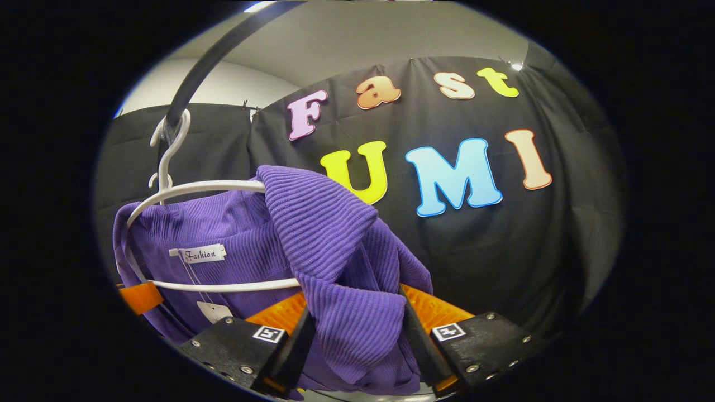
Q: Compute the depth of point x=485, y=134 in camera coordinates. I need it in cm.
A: roughly 57.3 centimeters
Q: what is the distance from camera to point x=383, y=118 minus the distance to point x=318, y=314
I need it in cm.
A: roughly 67.8 centimeters
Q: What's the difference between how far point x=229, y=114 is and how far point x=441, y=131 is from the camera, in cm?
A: roughly 24.4 centimeters
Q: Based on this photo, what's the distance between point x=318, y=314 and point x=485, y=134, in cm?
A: roughly 86.7 centimeters
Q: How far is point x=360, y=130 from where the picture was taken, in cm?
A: roughly 79.9 centimeters
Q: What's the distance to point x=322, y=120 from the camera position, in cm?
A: roughly 86.9 centimeters
